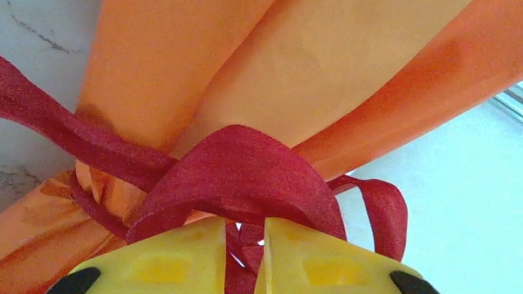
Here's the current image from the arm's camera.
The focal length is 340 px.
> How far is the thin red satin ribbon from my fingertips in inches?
1.0 inches
